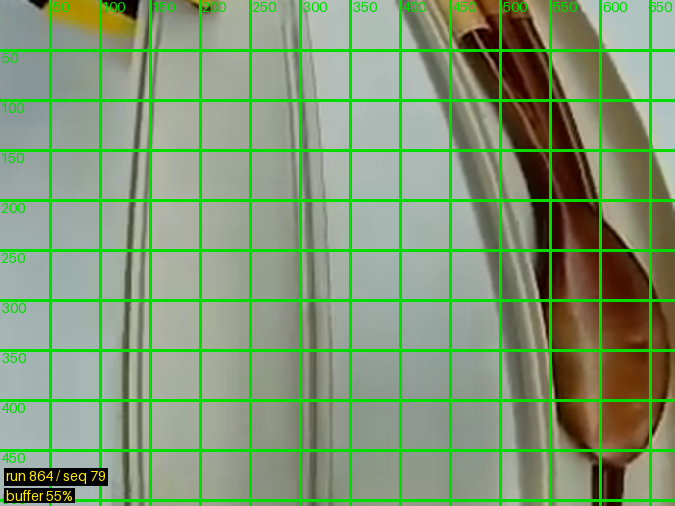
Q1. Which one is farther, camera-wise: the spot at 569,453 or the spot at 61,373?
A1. The spot at 61,373

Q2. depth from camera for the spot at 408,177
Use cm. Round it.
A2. 14 cm

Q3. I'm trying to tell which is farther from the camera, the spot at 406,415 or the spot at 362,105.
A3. The spot at 362,105

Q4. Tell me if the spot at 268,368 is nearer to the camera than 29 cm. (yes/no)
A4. Yes

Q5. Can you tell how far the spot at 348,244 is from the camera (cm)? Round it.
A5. 13 cm

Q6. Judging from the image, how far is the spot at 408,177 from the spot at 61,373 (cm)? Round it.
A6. 13 cm

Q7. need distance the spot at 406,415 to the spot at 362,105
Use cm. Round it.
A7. 9 cm

